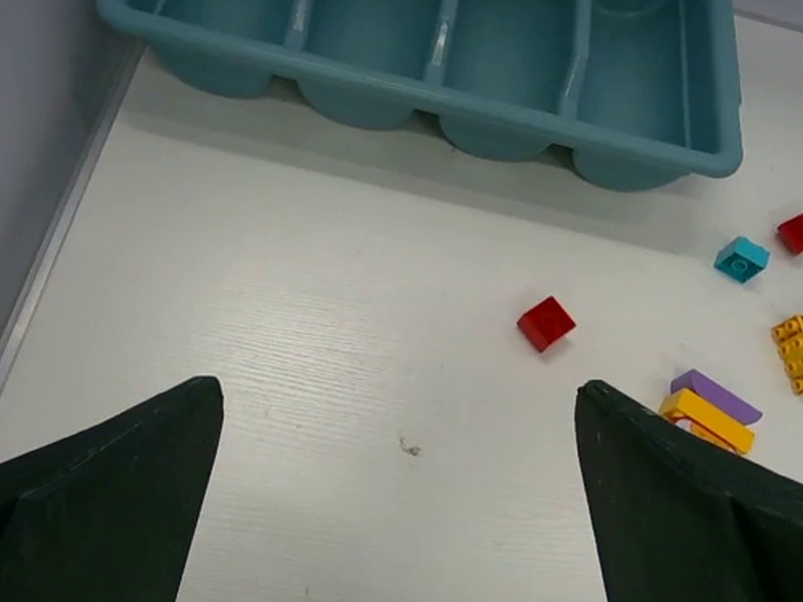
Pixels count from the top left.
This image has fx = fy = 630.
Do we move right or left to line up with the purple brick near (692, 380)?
right
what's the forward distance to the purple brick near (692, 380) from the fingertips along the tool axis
approximately 189 mm
